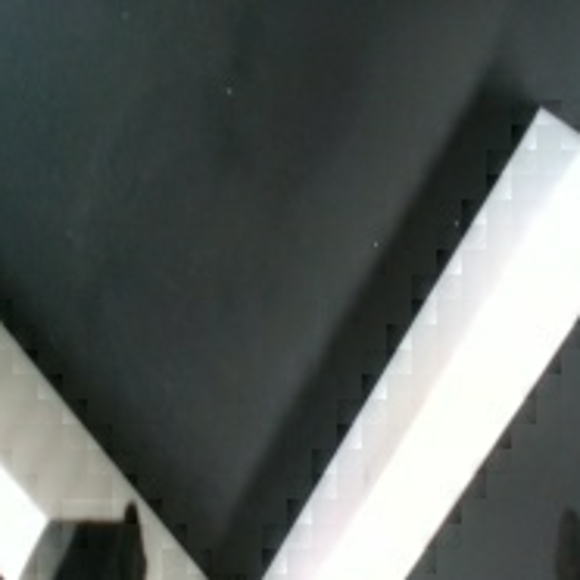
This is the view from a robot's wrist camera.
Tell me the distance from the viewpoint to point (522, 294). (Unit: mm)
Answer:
133 mm
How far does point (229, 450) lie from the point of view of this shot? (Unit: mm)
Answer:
181 mm
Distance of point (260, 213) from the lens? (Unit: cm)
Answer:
16.3 cm
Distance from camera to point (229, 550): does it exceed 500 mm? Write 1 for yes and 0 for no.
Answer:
0
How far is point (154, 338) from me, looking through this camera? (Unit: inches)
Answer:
6.8 in
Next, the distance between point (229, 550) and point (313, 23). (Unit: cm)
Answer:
11.3 cm
